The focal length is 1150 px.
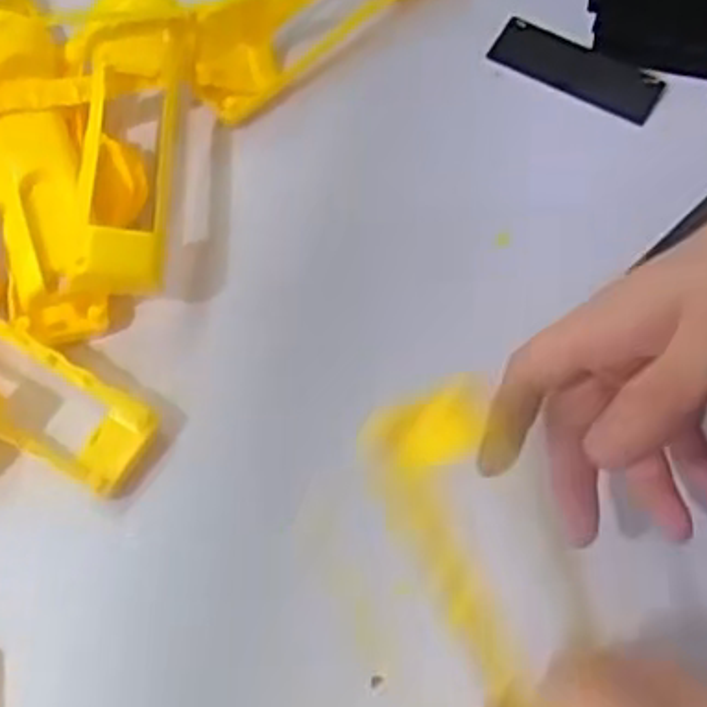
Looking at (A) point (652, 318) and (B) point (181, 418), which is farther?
(B) point (181, 418)

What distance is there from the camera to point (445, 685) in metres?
0.458

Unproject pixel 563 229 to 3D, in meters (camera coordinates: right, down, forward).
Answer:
(0.104, -0.061, 0.560)

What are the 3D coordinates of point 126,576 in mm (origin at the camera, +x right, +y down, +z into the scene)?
(-94, 93, 501)

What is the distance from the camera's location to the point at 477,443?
1.265 ft

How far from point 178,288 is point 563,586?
24.8 centimetres

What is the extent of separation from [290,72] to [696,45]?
0.214 m

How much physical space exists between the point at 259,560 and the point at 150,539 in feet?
0.154

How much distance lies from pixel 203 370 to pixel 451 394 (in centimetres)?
17.3

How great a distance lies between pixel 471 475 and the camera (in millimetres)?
386

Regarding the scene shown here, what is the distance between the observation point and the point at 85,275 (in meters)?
0.500

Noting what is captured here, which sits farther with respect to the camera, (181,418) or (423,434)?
(181,418)

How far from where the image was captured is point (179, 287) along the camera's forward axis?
21.61 inches

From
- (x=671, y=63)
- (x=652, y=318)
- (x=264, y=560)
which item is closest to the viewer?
(x=652, y=318)

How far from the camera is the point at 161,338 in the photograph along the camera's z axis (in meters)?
0.536

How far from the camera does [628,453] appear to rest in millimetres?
362

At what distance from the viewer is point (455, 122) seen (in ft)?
1.912

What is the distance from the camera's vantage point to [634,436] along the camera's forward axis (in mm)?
361

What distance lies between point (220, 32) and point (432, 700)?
1.072 ft

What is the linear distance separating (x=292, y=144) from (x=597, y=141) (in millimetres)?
155

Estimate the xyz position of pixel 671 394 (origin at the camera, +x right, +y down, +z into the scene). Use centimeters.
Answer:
(10.1, 1.3, 36.0)

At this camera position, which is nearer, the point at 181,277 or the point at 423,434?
the point at 423,434

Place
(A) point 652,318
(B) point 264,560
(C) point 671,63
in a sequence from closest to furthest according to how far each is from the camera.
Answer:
(A) point 652,318, (B) point 264,560, (C) point 671,63
